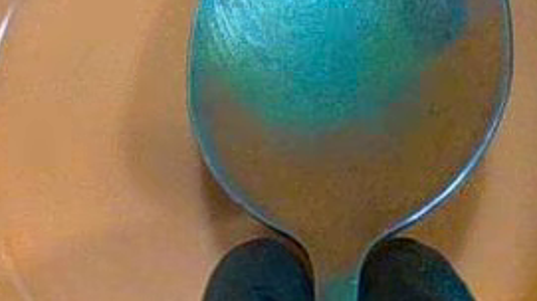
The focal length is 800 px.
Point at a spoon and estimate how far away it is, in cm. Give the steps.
Location: (351, 60)
Edge pixels: (188, 88), (454, 191)
Apparent span = sqrt((454 - 188)^2 + (191 - 88)^2) = 285 px
Real span: about 3.9 cm
Depth = focal length * real span / apparent span = 800 * 3.9 / 285 = 10.9 cm
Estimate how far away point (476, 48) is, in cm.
10.7
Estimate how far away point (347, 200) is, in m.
0.11
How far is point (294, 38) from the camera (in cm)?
11.0
